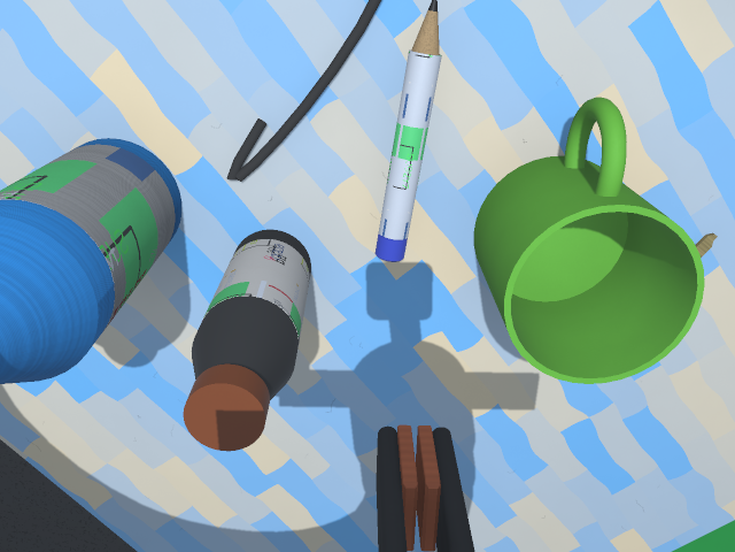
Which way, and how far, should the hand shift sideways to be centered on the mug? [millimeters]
119 millimetres to the right
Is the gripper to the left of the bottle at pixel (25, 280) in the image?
no
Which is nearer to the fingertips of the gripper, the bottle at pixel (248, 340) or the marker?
the bottle
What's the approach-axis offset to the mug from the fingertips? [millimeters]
248 millimetres
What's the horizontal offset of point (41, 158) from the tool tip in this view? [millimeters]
176 millimetres to the left
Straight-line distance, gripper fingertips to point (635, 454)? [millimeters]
366 millimetres
